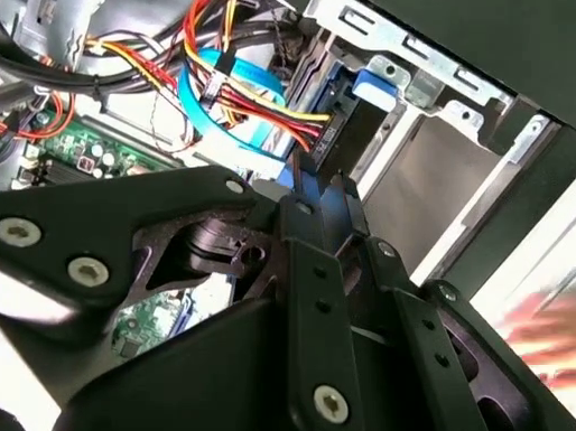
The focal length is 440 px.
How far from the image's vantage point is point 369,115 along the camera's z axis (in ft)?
0.58

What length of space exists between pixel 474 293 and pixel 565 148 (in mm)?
69

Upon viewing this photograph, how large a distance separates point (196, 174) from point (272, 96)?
4.85 inches

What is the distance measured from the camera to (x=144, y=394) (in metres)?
0.06

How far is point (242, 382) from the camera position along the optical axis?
70 millimetres

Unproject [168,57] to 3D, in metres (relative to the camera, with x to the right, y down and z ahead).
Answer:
(-0.067, -0.088, 0.248)

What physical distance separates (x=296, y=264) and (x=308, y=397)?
0.03 metres

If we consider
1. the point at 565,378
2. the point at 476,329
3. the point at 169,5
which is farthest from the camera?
the point at 565,378

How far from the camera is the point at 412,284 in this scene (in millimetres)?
120

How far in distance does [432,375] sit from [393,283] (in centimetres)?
3.6

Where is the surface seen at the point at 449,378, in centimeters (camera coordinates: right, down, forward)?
(3.0, 3.0, 8.1)

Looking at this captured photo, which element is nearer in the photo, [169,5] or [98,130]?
[169,5]

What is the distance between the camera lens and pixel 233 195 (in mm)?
108

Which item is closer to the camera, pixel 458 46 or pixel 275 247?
pixel 275 247

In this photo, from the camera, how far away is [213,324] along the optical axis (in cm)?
7.9

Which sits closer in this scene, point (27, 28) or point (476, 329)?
point (476, 329)

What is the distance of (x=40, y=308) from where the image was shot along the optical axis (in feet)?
0.21

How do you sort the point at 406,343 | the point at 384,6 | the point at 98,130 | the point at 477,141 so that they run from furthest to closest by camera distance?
the point at 98,130 > the point at 477,141 > the point at 384,6 > the point at 406,343

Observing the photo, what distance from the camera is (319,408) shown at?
2.47 inches

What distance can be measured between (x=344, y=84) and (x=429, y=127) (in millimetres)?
146

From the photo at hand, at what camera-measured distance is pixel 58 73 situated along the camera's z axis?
0.814 feet

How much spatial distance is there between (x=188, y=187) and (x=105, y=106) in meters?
0.25

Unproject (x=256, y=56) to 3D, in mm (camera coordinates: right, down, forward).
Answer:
(-22, -109, 304)
